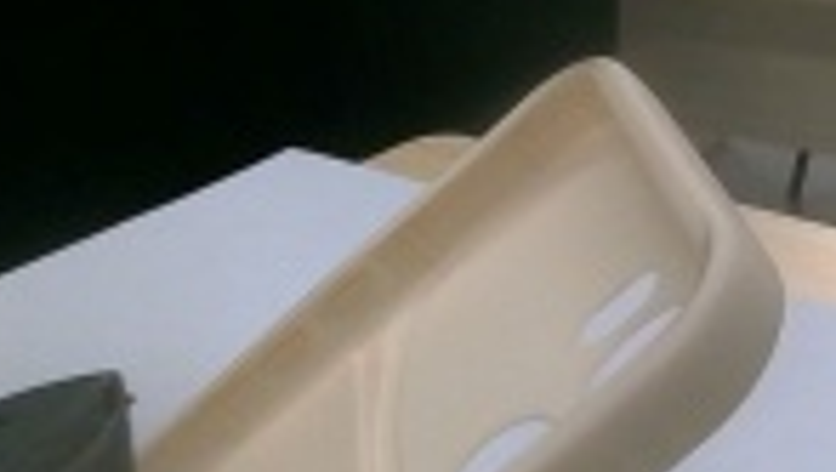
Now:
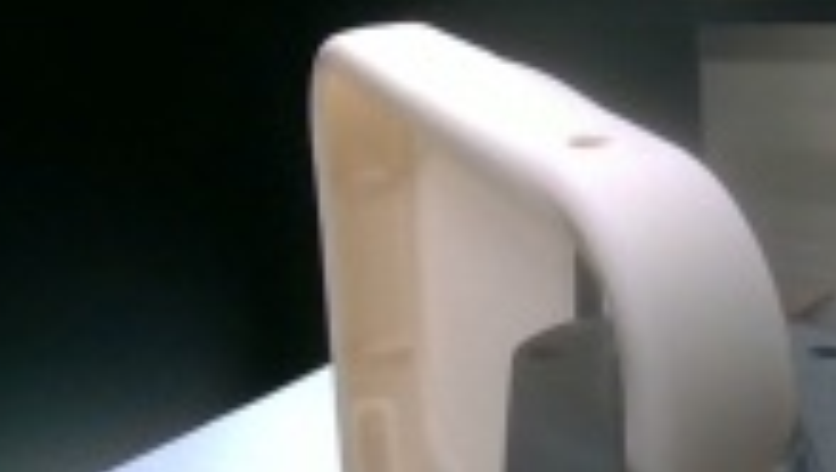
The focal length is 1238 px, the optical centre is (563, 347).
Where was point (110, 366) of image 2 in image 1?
out of view
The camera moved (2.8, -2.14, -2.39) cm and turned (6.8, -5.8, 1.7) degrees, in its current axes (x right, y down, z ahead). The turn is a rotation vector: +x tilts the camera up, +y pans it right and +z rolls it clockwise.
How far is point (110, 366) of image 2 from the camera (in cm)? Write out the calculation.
Same point in image 1: out of view, so can't triangulate
Depth ~ 144.1 cm
